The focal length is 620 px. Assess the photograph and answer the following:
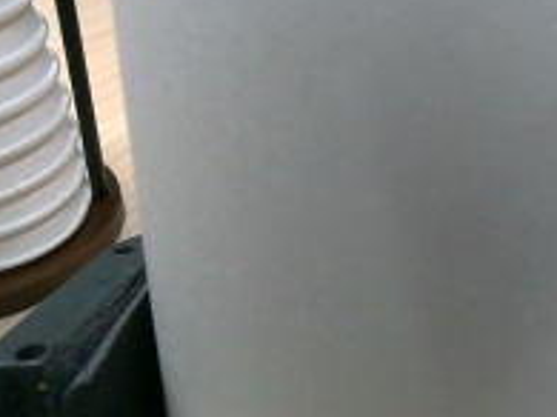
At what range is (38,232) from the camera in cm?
24.6

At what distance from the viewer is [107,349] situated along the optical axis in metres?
0.074

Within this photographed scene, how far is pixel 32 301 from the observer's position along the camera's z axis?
0.245 meters

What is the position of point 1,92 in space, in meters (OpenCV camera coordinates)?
(-0.087, -0.037, 0.218)

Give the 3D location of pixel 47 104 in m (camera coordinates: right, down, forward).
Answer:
(-0.079, -0.037, 0.236)

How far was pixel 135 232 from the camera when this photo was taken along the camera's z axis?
0.914ft

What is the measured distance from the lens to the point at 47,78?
0.767 feet

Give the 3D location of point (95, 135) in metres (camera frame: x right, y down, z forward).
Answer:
(-0.071, -0.029, 0.265)

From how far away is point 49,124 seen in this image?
0.779 ft

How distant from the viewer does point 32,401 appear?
68 mm

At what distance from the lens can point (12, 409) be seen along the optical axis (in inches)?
2.70

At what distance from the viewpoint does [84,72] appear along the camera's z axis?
25.1 centimetres
